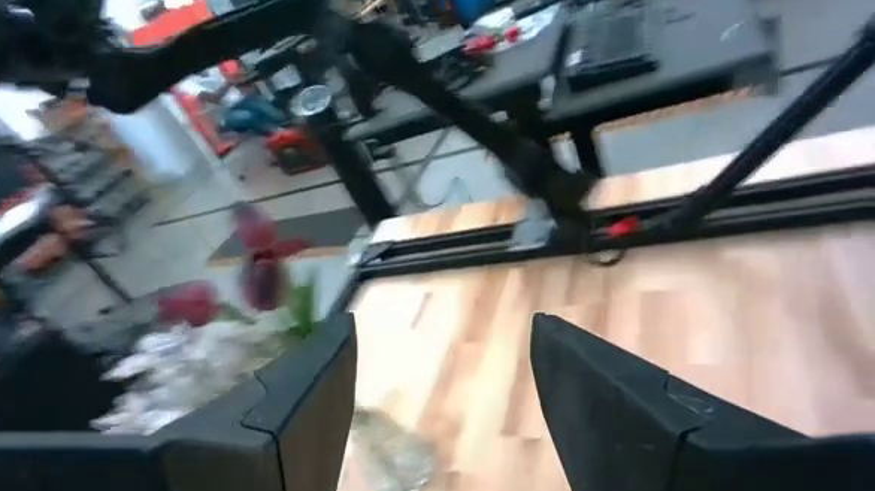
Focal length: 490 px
the vase lateral offset from jaws:
left: 1.8 cm
axial distance tip to the vase:
28.8 cm
